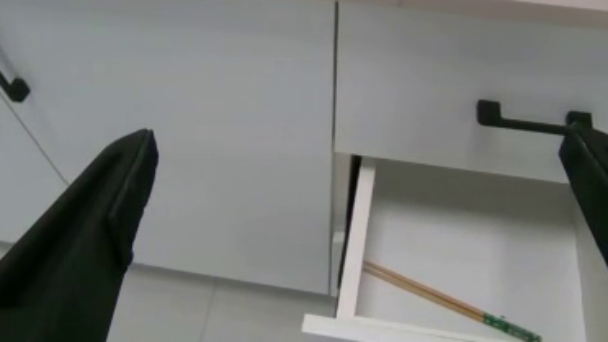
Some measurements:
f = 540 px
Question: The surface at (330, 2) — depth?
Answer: 415 mm

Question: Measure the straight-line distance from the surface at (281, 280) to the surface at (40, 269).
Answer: 798 mm

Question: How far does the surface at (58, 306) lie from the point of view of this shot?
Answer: 81 mm

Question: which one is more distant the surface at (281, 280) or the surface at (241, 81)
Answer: the surface at (281, 280)

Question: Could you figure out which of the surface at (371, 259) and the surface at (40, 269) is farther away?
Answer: the surface at (371, 259)

